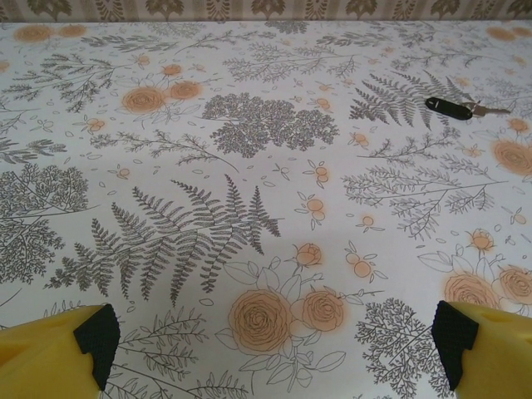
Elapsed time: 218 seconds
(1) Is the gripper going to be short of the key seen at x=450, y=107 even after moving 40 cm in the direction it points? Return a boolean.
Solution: false
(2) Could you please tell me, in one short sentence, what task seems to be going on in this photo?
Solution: The gripper may be about to pick up the key with the black tag, though it isn't holding anything yet.
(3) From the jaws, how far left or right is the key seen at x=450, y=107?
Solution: right 19.2 cm
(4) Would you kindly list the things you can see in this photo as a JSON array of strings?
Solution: ["key with a black tag", "white surface with a fern and flower print", "brown patterned strip along the top edge", "two yellow gripper fingers with black tips"]
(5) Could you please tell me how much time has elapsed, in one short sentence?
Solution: The elapsed time is 218 seconds.
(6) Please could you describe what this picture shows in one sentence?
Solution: The picture shows a key with a black tag lying on a white surface printed with ferns and orange flowers, with two yellow and black gripper fingers at the bottom corners.
